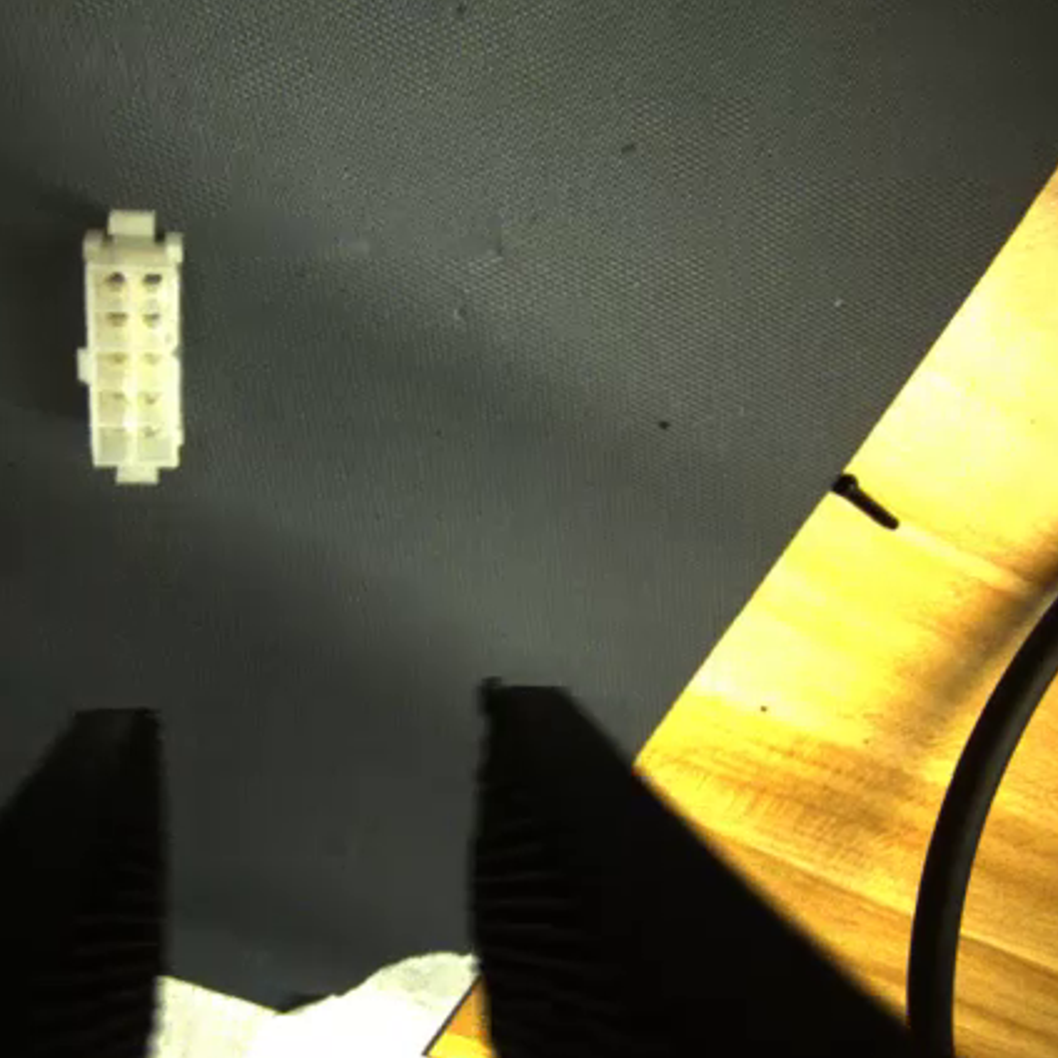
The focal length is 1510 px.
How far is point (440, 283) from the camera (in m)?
0.180
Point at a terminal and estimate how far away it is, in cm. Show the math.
Location: (133, 345)
Opposite edges: (81, 346), (180, 346)
Apparent size = 180 - 81 = 99 px
True size ≈ 1.1 cm
Depth = focal length * true size / apparent size = 1510 * 1.1 / 99 = 16.8 cm
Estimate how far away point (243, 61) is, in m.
0.168
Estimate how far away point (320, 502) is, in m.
0.190
